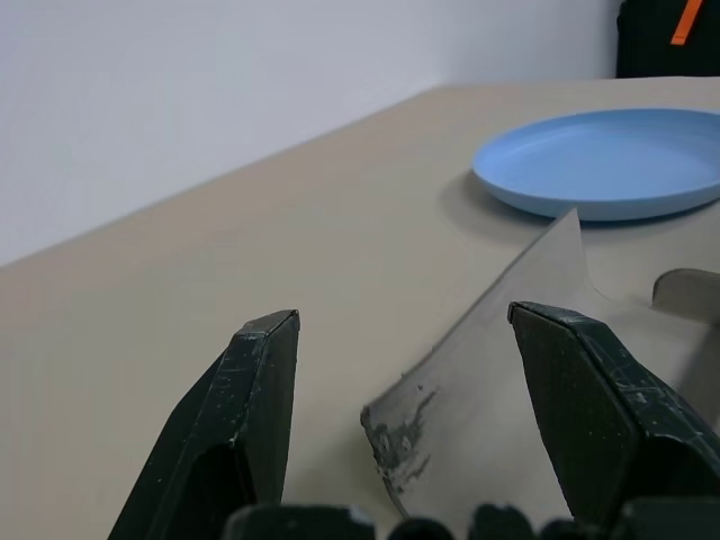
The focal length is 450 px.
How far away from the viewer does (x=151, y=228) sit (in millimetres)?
487

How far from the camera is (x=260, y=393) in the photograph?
0.069 m

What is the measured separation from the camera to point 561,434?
0.081m

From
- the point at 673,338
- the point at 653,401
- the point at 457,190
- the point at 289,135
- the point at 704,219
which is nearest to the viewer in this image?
the point at 653,401

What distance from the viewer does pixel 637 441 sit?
0.061 metres

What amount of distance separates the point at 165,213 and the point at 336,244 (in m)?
0.273

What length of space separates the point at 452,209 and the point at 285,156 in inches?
13.01

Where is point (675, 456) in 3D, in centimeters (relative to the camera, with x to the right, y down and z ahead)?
(4.3, 2.5, 5.9)

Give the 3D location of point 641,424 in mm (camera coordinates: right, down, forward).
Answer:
(39, 21, 61)

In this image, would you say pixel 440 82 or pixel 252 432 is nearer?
pixel 252 432

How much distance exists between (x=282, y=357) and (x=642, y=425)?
6.0 cm

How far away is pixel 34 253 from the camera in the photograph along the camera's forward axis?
0.491 m

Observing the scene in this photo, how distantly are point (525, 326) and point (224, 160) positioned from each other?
560mm

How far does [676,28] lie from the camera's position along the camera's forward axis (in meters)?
0.936

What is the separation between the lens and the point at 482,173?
0.355 m

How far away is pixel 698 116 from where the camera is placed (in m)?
0.365

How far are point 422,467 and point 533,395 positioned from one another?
60 millimetres

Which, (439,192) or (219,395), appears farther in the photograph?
(439,192)

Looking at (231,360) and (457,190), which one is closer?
(231,360)

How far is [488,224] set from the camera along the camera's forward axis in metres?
0.328

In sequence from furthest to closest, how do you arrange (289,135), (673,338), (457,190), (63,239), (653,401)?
(289,135) → (63,239) → (457,190) → (673,338) → (653,401)

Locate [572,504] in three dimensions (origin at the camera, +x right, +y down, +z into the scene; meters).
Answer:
(0.037, 0.041, 0.077)

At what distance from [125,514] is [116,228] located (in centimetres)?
52.6
